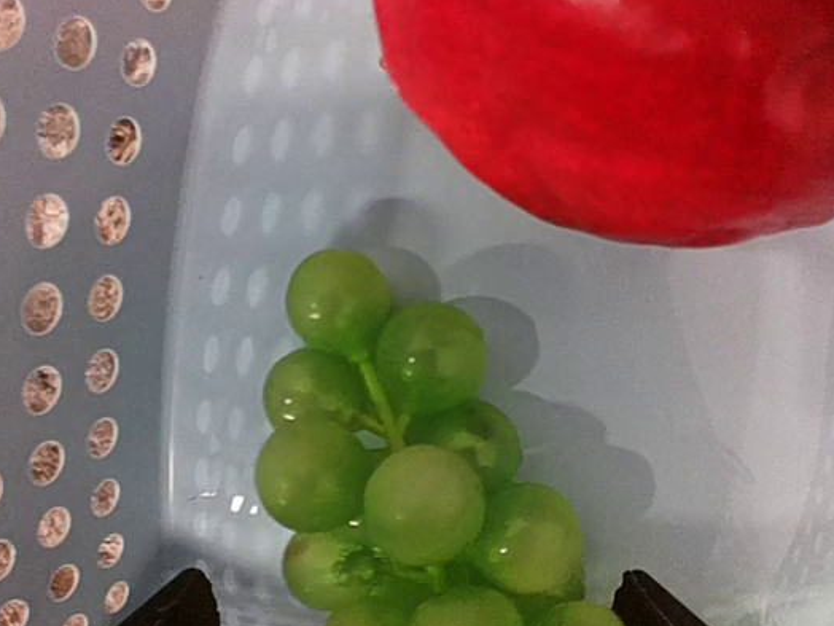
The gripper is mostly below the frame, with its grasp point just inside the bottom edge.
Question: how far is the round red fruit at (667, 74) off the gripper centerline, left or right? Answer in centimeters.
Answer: Right by 2.0cm

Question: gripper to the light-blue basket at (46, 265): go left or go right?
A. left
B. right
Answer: A. left

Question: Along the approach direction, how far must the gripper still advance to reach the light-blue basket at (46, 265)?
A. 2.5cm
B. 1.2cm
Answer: B. 1.2cm

